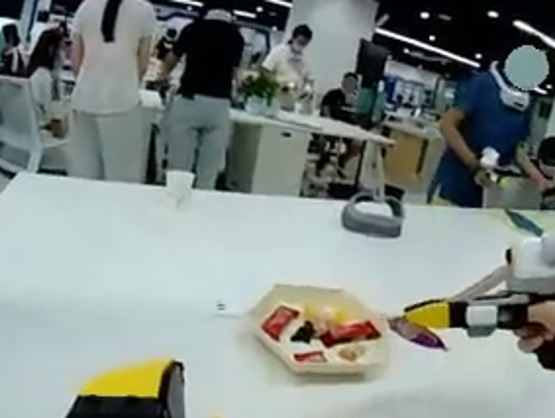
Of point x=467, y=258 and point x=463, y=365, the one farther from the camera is point x=467, y=258.
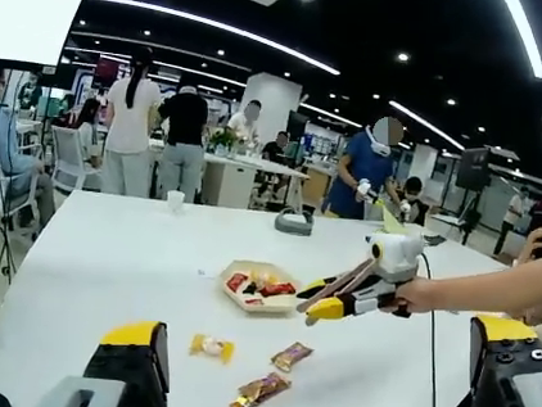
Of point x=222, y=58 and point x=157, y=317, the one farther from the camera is point x=222, y=58.
